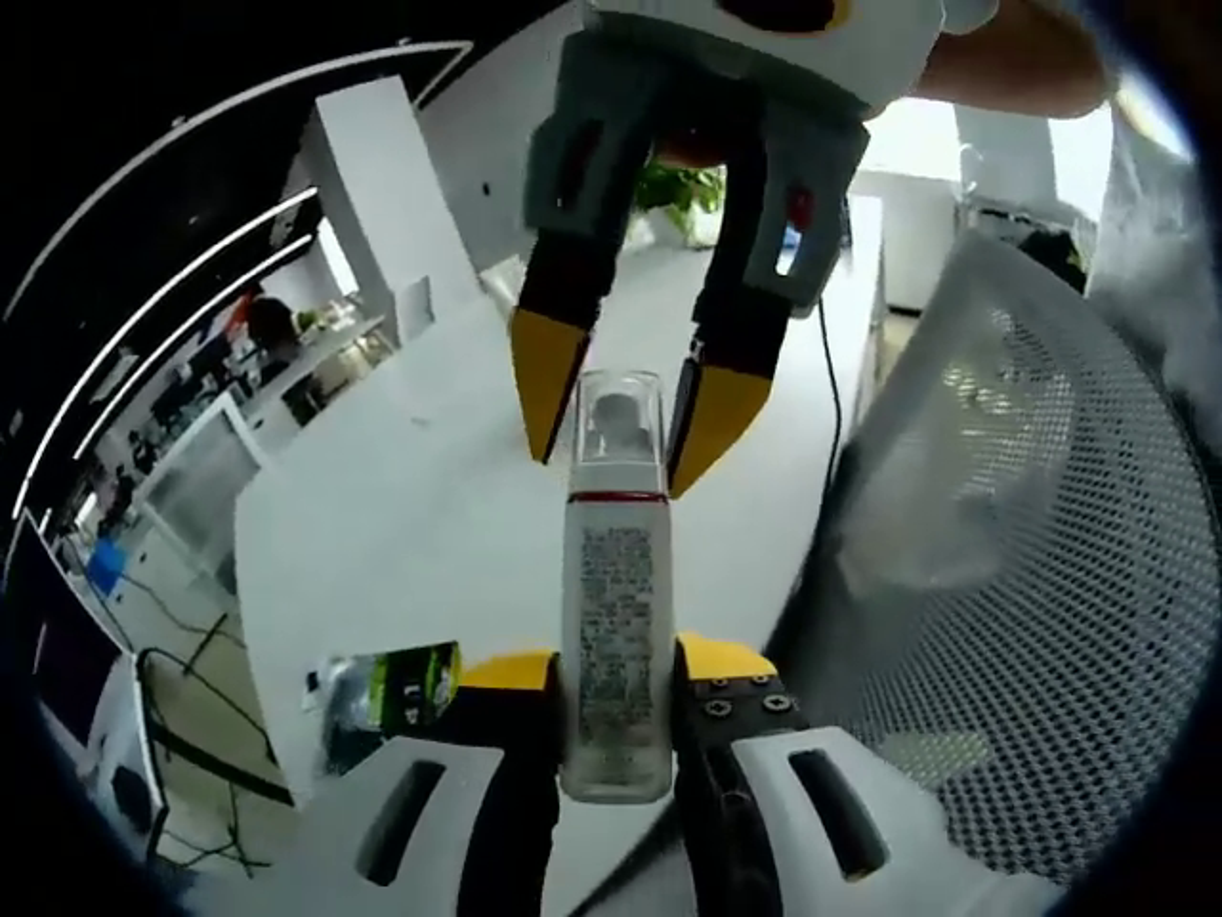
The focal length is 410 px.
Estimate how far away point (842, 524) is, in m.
0.26
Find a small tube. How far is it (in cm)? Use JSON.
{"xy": [617, 658], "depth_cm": 8.6}
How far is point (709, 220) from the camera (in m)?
1.03
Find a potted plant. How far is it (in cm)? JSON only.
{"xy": [669, 195], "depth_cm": 95.1}
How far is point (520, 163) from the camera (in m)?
2.53
